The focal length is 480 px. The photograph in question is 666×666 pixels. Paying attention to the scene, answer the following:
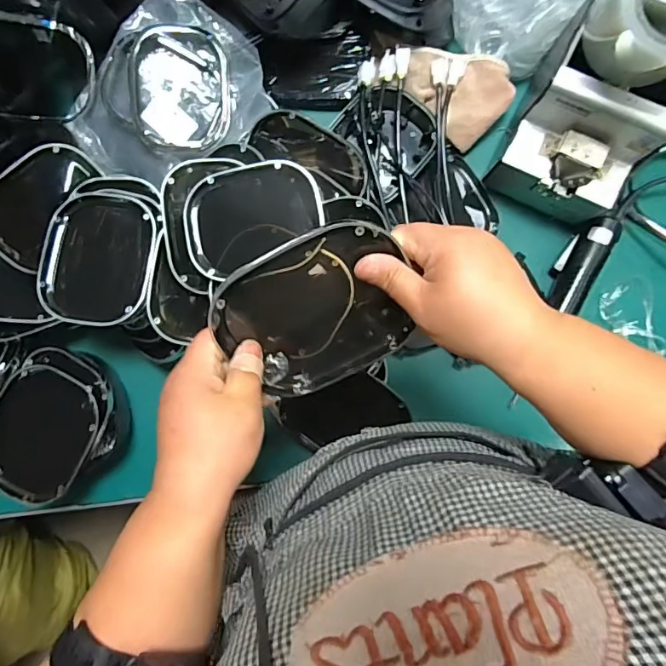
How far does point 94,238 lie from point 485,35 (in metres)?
0.520

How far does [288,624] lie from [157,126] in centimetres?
52.3

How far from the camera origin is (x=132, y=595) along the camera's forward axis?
0.272 m

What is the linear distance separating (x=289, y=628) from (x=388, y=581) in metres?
0.049

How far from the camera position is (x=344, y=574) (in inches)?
9.86

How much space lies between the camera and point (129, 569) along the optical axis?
0.277 metres

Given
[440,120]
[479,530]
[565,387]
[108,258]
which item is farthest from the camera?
[440,120]

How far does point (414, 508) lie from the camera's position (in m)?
0.278

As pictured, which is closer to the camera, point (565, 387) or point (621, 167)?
point (565, 387)

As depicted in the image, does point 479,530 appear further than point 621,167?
No

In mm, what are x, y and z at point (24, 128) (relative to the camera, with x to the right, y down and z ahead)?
(-368, -244, 512)

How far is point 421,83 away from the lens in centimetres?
56.1

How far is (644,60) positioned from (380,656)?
0.496m

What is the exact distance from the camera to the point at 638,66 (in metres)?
0.439

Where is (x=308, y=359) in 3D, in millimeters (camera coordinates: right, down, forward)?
(-28, 23, 486)

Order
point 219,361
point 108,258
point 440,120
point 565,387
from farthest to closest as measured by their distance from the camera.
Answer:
point 440,120, point 108,258, point 219,361, point 565,387

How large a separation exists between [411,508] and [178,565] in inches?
5.26

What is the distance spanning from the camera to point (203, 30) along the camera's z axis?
51.5cm

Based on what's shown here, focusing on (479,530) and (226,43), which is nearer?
(479,530)

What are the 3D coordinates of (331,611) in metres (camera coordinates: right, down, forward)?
(-0.003, 0.122, 0.230)

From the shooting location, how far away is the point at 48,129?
0.529 m

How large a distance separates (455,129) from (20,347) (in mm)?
570

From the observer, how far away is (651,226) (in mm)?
591
